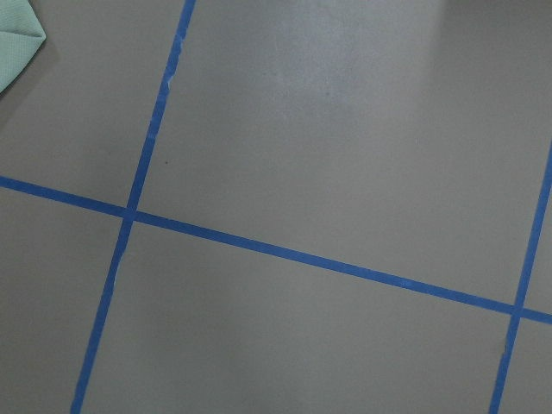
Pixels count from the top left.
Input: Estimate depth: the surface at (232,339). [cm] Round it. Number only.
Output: 39
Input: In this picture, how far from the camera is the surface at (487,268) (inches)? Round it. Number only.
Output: 16
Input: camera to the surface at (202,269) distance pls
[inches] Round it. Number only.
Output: 15
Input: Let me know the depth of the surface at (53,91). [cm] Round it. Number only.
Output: 38
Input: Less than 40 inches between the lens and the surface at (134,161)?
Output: yep
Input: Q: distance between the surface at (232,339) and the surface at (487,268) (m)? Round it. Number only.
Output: 0.27
